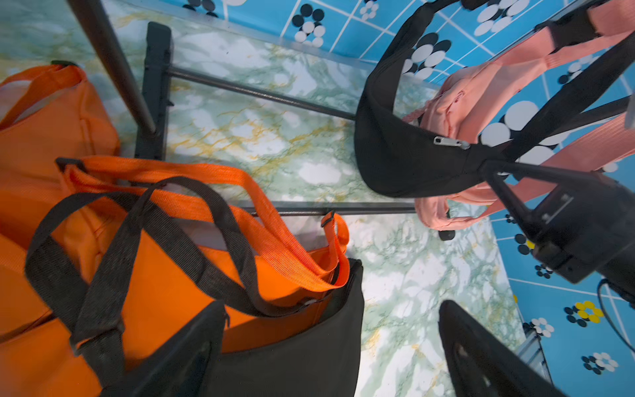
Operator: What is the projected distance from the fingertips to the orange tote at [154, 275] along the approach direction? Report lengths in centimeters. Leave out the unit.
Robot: 9.9
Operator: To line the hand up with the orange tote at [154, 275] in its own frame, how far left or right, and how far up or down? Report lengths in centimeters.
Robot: 17.4 to the left / 8.6 down
